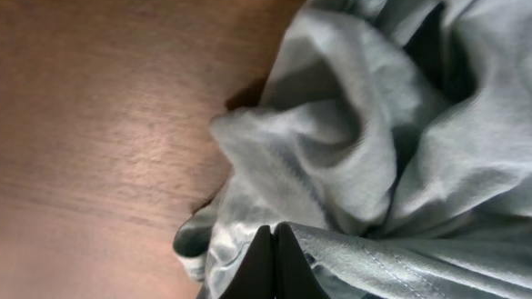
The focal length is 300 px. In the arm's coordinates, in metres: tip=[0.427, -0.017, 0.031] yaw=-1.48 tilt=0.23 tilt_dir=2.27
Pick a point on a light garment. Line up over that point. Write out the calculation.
Light garment: pixel (397, 148)
Spot straight below the gripper: (287, 189)
Offset right in the image ≈ 0.037 m
Offset up in the image ≈ 0.022 m
Image right, in the arm's axes = (cos(yaw), sin(yaw)) = (cos(-1.48), sin(-1.48)) = (0.091, -0.996)
Image up, in the arm's axes = (-sin(yaw), cos(yaw)) = (0.996, 0.091)
Move = offset right × image right + offset up × image up = 0.037 × (0.091, -0.996) + 0.022 × (0.996, 0.091) = (0.025, -0.035) m
Target = tip + move = (0.427, -0.017) + (0.025, -0.035) = (0.452, -0.052) m
Length of the move = √(0.025² + (-0.035)²) = 0.043 m
Already lined up (within 0.02 m)? 0.043 ≥ 0.02, so no
